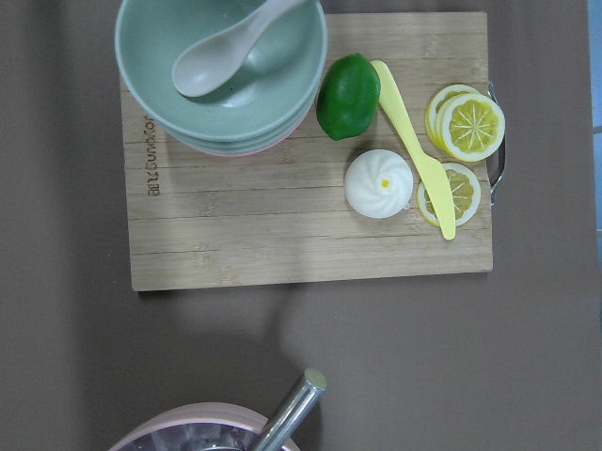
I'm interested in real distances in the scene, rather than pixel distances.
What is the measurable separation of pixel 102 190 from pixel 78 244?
0.055 meters

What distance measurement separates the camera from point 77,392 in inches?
15.89

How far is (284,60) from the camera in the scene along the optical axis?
32.3 centimetres

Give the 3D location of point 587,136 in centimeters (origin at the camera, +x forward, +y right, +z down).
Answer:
(41.7, 27.4, -8.4)

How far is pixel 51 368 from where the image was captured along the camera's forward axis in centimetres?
40.1

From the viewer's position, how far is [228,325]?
408 mm

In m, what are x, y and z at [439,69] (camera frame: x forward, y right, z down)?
(0.394, 0.125, -0.141)

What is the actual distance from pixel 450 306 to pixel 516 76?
0.747 feet

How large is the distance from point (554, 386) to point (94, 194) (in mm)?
477

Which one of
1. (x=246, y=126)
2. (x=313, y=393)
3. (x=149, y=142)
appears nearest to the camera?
(x=313, y=393)

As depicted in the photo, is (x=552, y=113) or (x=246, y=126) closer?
(x=246, y=126)

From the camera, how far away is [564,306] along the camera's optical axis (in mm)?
425

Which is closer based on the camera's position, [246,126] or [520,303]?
[246,126]

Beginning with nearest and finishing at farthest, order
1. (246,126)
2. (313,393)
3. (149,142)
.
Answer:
1. (313,393)
2. (246,126)
3. (149,142)

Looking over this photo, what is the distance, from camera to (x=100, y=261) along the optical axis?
0.398m

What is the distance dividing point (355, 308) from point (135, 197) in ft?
0.735

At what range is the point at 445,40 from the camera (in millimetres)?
393

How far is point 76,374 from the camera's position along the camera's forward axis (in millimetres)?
403

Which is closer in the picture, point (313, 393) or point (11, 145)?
point (313, 393)

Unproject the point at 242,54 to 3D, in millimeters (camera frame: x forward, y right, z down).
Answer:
(306, -42, -119)

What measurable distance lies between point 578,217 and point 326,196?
248mm

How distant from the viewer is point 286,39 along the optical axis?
31.7cm

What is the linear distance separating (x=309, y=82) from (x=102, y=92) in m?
0.216
